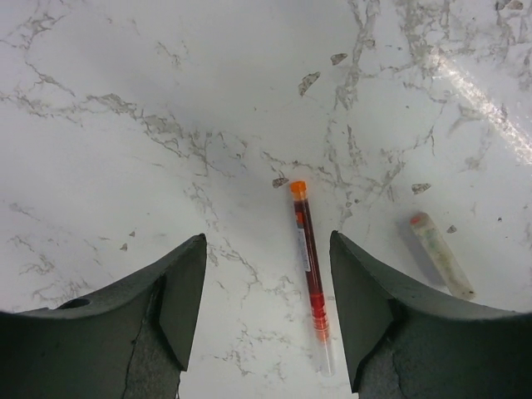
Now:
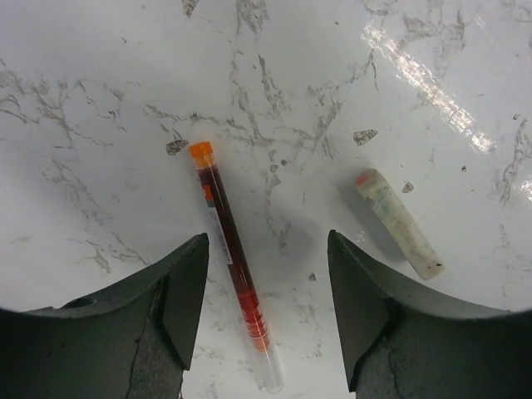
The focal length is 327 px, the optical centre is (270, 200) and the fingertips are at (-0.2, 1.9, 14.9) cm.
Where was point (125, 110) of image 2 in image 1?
[247, 154]
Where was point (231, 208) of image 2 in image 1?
[314, 230]
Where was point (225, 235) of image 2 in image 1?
[308, 249]
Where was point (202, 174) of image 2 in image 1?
[296, 204]
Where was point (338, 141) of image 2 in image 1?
[400, 190]
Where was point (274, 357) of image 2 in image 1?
[331, 347]
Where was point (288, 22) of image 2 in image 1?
[372, 104]
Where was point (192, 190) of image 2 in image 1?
[287, 214]
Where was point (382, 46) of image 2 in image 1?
[440, 125]
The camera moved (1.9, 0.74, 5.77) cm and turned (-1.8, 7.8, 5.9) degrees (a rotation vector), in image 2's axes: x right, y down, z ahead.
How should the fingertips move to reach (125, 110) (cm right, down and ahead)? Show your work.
Match in image 1: (247, 154)
Lens distortion: small
With the camera's turn undone = (247, 154) rotated by (1.8, -7.8, -5.9) degrees = (196, 147)
Disparity in x = 196 - 125 = 71 px
Pixels from centre = 196 - 270 = -74 px
Depth = (focal length * move right - pixels from centre * move ahead) / disparity = (327 * 1.9 - (-74) * 5.77) / 71 = (621.3 - (-426.98)) / 71 = 1048.28 / 71 = 14.8 cm
Right of the camera ~ -6.7 cm
Down from the camera ~ -4.2 cm
Offset = (right, down, depth) - fingertips = (-6.7, -4.2, 14.8) - (-0.2, 1.9, 14.9) = (-6.5, -6.1, -0.1) cm
If I closed now, would that point be between the fingertips? no
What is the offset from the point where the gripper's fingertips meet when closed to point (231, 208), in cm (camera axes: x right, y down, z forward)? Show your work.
Match in image 1: (314, 230)
Lens distortion: small
With the camera's turn undone = (314, 230) rotated by (1.8, -7.8, -5.9) degrees = (272, 217)
Disparity in x = 272 - 231 = 41 px
Pixels from centre = 272 - 270 = 2 px
Depth = (focal length * move right - pixels from centre * move ahead) / disparity = (327 * 1.9 - 2 * 5.77) / 41 = (621.3 - 11.54) / 41 = 609.76 / 41 = 14.9 cm
Right of the camera = (x - centre x) * depth / focal length = (231 - 270) * 14.9 / 327 = -1.8 cm
Down from the camera = (y - centre y) * depth / focal length = (208 - 200) * 14.9 / 327 = 0.4 cm
Offset = (right, down, depth) - fingertips = (-1.8, 0.4, 14.9) - (-0.2, 1.9, 14.9) = (-1.6, -1.5, 0.0) cm
If I closed now, would that point be between the fingertips? maybe
